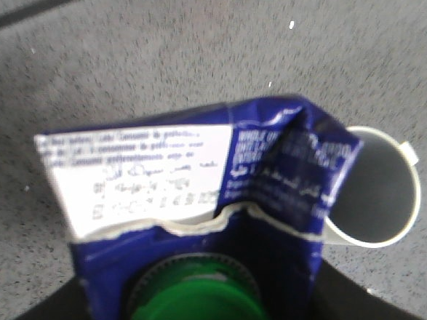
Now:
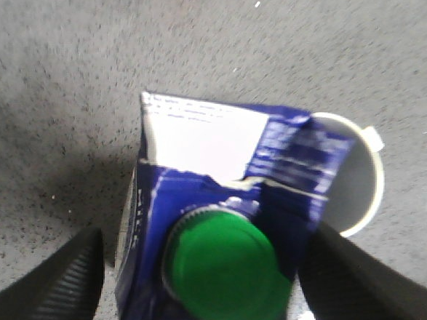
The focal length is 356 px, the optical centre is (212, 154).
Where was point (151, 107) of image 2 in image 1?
moved
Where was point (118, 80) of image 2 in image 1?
[161, 90]
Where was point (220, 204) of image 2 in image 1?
moved
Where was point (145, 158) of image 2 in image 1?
moved
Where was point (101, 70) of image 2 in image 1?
[147, 82]
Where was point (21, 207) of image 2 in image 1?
hidden
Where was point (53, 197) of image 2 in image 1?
hidden
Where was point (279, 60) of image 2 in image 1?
[312, 76]
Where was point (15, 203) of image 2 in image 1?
hidden
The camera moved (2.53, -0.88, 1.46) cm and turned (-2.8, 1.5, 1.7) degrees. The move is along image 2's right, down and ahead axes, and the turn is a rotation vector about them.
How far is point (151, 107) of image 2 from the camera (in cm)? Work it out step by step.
Match in image 1: it moved, so can't triangulate
Estimated depth: about 10.8 cm
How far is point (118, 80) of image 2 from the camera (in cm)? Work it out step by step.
Match in image 1: (161, 90)
Lens distortion: small
Without the rotation = (161, 90) rotated by (2.8, -1.5, -1.7) degrees = (149, 73)
Disparity in x = 149 - 118 = 31 px
Pixels from centre = 149 - 212 = -63 px
Depth = (focal length * move right - pixels from centre * move ahead) / disparity = (356 * 2.53 - (-63) * 1.46) / 31 = (900.68 - (-91.98)) / 31 = 992.66 / 31 = 32.0 cm
